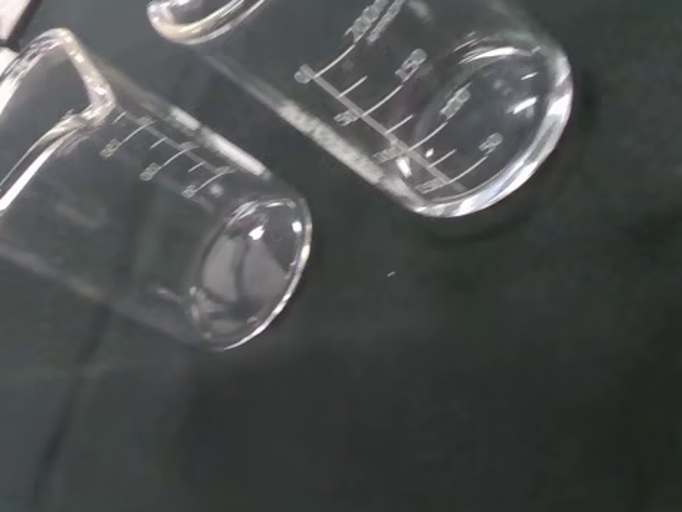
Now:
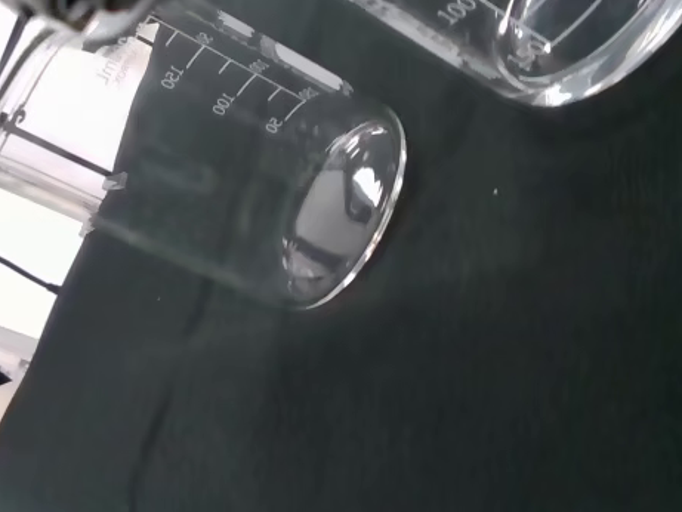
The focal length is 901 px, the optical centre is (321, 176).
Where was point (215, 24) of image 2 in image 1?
[163, 115]
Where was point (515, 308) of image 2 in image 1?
[409, 367]
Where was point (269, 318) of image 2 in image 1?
[178, 354]
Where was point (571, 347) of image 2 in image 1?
[454, 399]
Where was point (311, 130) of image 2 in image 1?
[221, 197]
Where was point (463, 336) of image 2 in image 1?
[367, 385]
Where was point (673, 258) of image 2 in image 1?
[527, 343]
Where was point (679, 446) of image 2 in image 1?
[530, 472]
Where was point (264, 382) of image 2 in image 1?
[176, 409]
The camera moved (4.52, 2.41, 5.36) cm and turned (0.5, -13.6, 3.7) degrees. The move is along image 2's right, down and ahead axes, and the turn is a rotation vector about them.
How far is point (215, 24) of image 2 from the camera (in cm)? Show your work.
Match in image 1: (163, 115)
Lens distortion: small
Without the rotation = (163, 115) rotated by (-0.5, 13.6, -3.7) degrees = (375, 127)
Disparity in x = 375 - 215 = 160 px
Pixels from centre = 375 - 321 = 54 px
Depth = (focal length · move right - pixels from centre · move ahead) / disparity = (901 · 4.52 - 54 · 5.36) / 160 = (4072.52 - 289.44) / 160 = 3783.08 / 160 = 23.6 cm
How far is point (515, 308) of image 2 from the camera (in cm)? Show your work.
Match in image 1: (409, 367)
Lens distortion: small
Without the rotation = (409, 367) rotated by (-0.5, 13.6, -3.7) degrees = (648, 372)
Disparity in x = 648 - 515 = 133 px
Pixels from centre = 648 - 321 = 327 px
Depth = (focal length · move right - pixels from centre · move ahead) / disparity = (901 · 4.52 - 327 · 5.36) / 133 = (4072.52 - 1752.72) / 133 = 2319.8 / 133 = 17.4 cm
